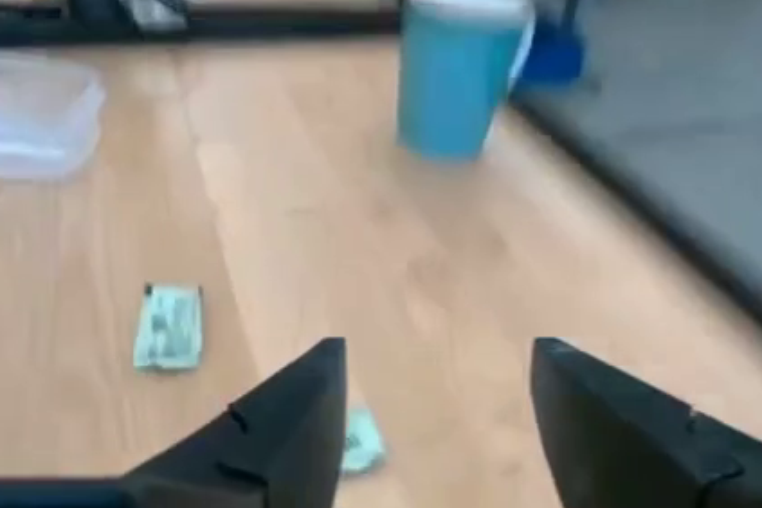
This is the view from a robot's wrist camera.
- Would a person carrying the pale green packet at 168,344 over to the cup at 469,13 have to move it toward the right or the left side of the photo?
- Right
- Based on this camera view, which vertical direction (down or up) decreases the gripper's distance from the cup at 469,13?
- Up
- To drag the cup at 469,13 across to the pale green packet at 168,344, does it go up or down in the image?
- Down
